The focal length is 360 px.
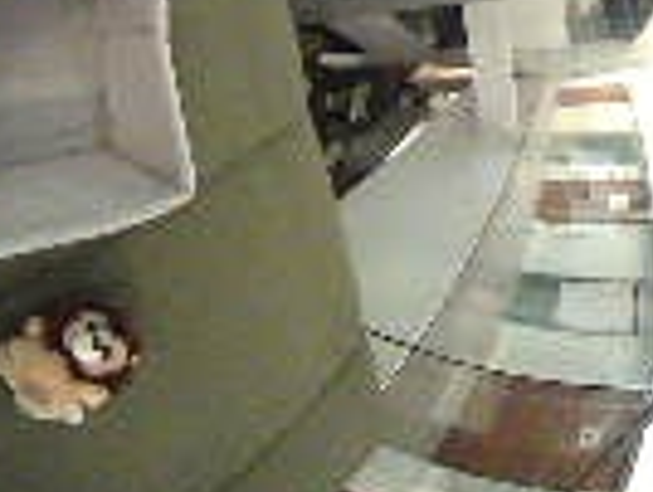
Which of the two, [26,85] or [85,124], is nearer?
[26,85]

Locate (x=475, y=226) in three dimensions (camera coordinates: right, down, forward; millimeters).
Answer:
(1396, -98, 3593)

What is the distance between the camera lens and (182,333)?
0.51 meters

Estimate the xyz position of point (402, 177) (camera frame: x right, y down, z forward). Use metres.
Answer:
(0.930, -0.790, 4.606)

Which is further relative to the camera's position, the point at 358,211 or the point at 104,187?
the point at 358,211

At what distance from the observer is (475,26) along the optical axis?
14.039 ft

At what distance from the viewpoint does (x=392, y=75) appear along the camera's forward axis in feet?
22.36

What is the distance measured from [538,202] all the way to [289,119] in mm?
4472

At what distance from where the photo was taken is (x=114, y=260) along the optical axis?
402mm

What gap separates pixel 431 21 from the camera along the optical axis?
232.97 inches

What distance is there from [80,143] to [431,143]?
5222 mm

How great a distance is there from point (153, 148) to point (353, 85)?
7.04 m

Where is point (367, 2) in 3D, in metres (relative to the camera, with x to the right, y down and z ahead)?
(0.655, -3.248, 4.331)

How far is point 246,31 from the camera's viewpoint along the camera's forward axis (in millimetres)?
431

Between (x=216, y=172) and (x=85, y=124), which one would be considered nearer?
(x=85, y=124)

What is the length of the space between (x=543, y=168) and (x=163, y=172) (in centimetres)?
515.4

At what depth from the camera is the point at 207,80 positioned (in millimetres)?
411

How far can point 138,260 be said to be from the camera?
0.43m

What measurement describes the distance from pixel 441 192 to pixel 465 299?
54.74 inches

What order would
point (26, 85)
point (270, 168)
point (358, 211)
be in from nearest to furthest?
point (26, 85)
point (270, 168)
point (358, 211)

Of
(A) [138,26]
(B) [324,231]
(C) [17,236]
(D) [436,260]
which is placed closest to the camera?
(C) [17,236]

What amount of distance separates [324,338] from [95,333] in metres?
0.50

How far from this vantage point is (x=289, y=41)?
50.0cm
